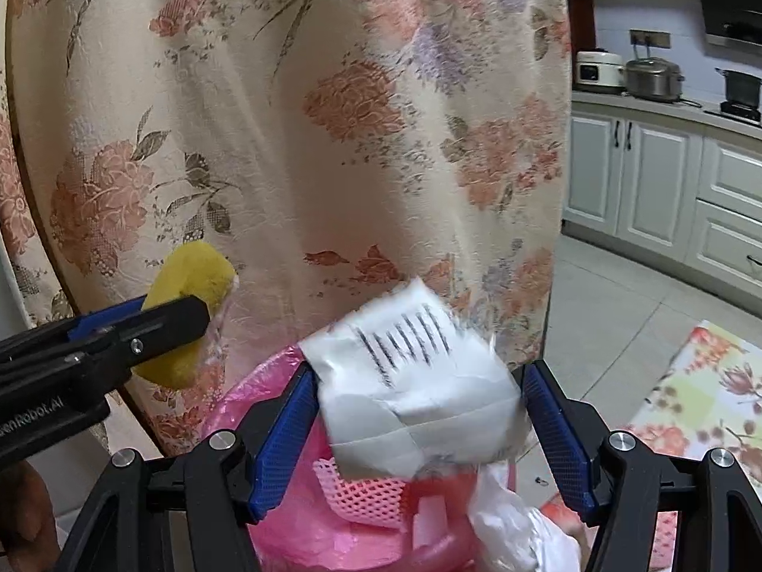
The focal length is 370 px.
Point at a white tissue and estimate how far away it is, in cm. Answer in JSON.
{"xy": [415, 395], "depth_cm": 10.5}
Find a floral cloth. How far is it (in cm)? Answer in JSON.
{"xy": [323, 81], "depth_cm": 26.5}
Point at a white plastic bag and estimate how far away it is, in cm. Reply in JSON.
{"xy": [527, 564], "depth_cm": 15.6}
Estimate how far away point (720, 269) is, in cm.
121.9
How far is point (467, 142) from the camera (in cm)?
39.2
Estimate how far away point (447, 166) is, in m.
0.374
